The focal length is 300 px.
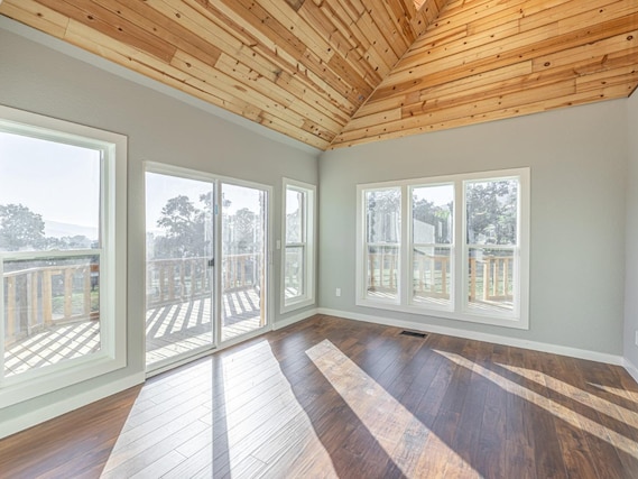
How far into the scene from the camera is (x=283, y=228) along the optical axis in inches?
179

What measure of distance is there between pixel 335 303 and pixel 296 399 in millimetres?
2620

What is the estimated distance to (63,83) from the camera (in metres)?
2.30

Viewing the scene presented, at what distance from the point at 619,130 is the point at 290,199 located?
13.1 feet

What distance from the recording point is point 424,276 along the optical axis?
173 inches

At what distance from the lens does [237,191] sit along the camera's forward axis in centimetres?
384

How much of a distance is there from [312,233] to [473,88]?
3023mm

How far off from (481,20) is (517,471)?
4342 mm

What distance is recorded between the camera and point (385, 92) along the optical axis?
4.32m

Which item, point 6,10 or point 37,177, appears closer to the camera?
point 6,10

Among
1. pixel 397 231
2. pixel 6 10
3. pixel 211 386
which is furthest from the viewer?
pixel 397 231

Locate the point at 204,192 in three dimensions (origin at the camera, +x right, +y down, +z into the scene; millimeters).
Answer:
(-1283, -529, 3443)

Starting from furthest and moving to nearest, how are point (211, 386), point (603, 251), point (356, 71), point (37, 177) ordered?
point (356, 71)
point (603, 251)
point (211, 386)
point (37, 177)

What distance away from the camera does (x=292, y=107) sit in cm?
391

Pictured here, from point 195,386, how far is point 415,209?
352 cm

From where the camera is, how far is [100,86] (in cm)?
250

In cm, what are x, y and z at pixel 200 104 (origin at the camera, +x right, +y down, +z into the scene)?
(-126, -143, 326)

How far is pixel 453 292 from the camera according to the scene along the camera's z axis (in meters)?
4.08

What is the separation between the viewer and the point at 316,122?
4.40 m

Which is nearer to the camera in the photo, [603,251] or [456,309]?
[603,251]

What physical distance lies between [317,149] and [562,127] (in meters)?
3.23

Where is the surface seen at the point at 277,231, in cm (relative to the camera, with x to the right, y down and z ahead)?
(-60, -11, 444)
